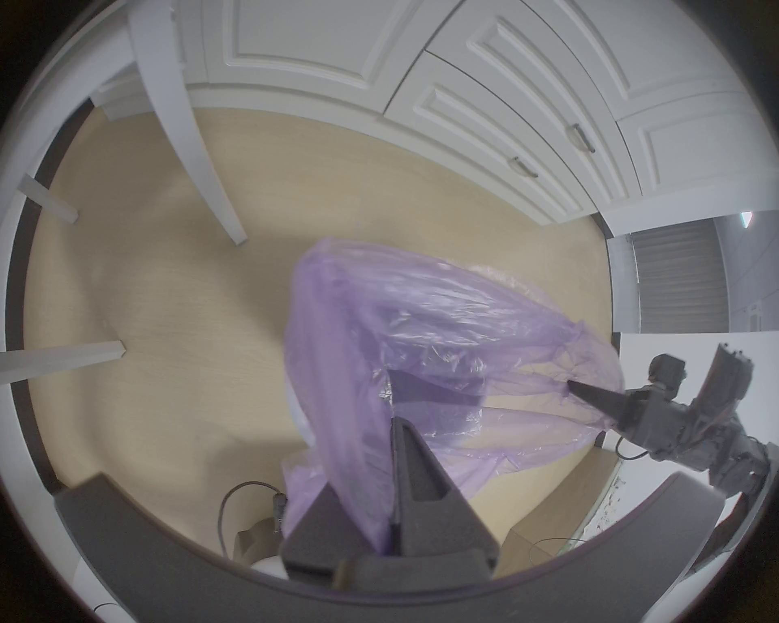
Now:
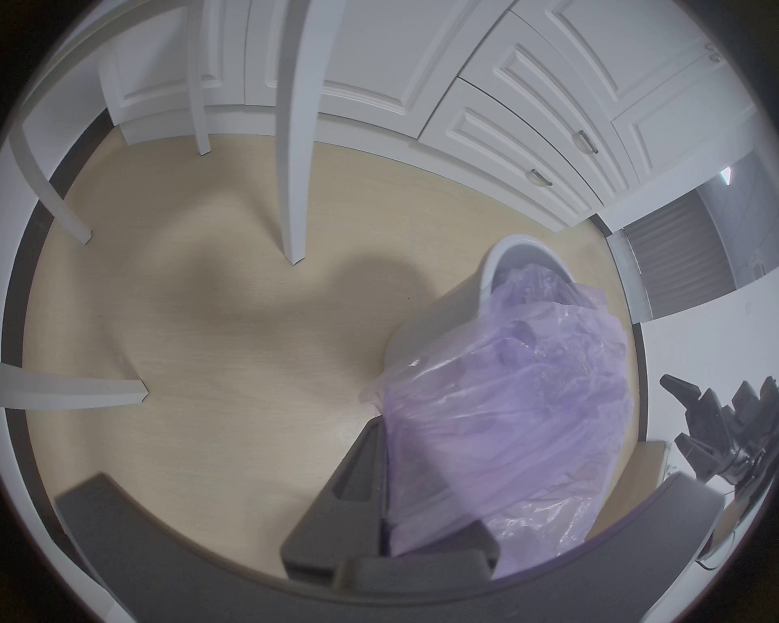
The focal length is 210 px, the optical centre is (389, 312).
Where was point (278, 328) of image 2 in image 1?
[223, 302]
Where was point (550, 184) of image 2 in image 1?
[536, 176]
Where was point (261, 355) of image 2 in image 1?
[209, 324]
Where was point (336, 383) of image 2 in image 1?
[267, 350]
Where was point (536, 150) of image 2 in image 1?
[520, 137]
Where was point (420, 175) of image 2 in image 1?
[388, 151]
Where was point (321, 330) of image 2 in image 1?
[257, 305]
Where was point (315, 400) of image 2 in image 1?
[249, 363]
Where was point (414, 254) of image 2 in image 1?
[357, 237]
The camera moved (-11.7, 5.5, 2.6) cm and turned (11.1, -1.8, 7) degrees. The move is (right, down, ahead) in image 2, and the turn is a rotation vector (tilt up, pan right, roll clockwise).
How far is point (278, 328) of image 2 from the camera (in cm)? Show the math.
Match in image 1: (223, 302)
Lens distortion: too large to triangulate
Depth by eye ≈ 29.6 cm
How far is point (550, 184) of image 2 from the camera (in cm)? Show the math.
Match in image 1: (536, 176)
Lens distortion: too large to triangulate
Depth by eye ≈ 49.9 cm
